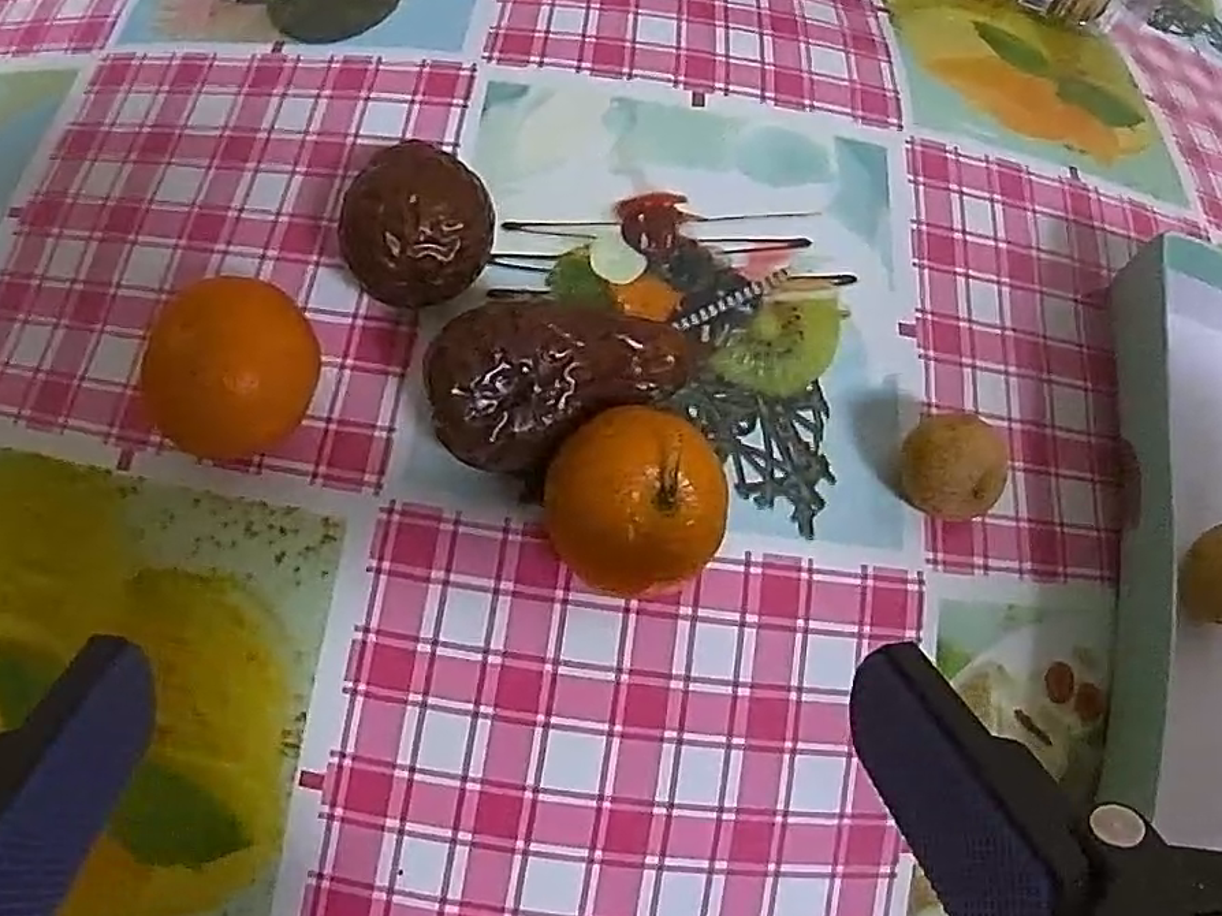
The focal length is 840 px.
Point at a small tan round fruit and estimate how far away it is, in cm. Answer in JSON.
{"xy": [956, 461], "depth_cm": 16.1}
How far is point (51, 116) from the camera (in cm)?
22.3
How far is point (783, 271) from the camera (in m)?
0.200
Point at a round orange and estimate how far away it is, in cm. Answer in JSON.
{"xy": [234, 356], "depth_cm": 15.8}
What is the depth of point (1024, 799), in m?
0.066
